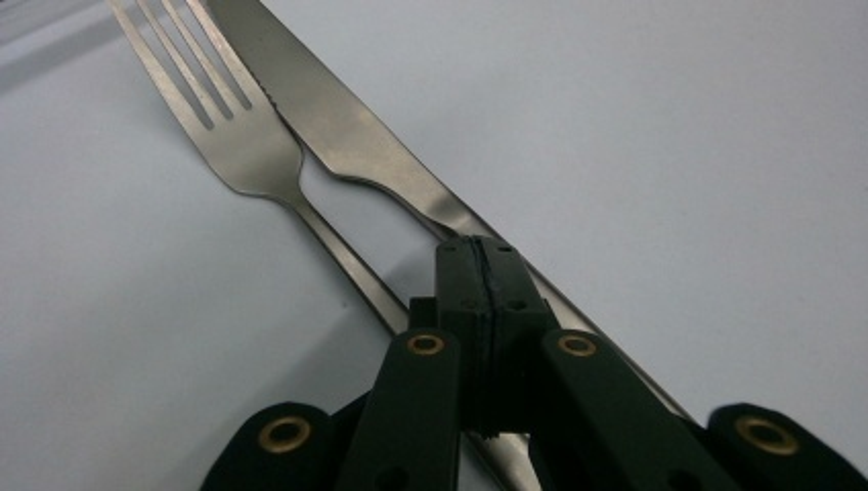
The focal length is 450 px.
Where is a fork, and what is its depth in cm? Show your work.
Location: (248, 148)
Edges: (228, 184), (294, 139)
Span in pixels = √((294 - 228)² + (184 - 139)²) = 80 px
Actual span ≈ 2.2 cm
Depth = focal length · actual span / span in pixels = 450 · 2.2 / 80 = 12.4 cm
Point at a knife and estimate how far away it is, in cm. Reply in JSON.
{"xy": [353, 144], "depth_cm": 12.7}
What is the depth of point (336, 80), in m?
0.134
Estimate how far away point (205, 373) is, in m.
0.101
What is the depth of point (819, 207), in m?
0.143
